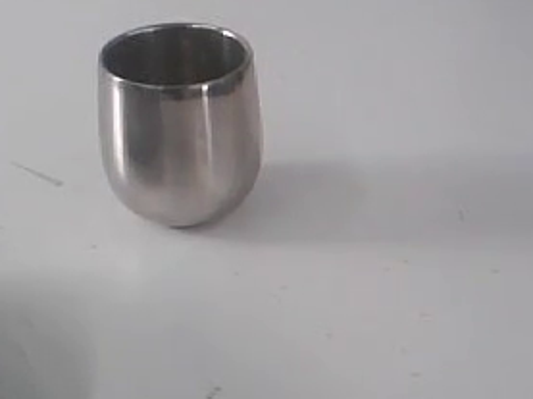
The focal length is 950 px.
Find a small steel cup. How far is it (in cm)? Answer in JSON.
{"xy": [149, 143], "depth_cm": 40.3}
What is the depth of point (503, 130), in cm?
50.7
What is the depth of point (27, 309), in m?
0.396
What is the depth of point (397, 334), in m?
0.375
